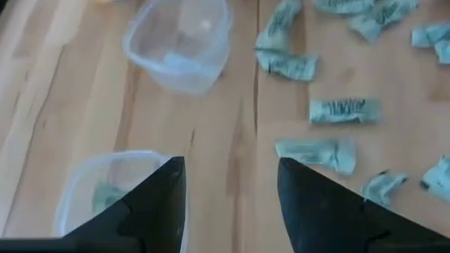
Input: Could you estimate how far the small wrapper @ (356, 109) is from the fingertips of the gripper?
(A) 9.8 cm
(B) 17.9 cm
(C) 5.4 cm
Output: (B) 17.9 cm
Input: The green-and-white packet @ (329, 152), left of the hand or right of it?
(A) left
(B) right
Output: (B) right
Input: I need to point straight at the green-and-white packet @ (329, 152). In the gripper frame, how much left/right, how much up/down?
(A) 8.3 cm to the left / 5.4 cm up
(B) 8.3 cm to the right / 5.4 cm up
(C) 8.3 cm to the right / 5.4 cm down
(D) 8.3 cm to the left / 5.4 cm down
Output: (C) 8.3 cm to the right / 5.4 cm down
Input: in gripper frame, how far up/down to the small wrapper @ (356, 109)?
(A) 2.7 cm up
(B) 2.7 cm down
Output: (B) 2.7 cm down
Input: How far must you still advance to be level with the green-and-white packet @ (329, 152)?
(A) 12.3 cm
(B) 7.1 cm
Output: (A) 12.3 cm
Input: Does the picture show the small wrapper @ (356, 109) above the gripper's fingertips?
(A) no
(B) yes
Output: (B) yes
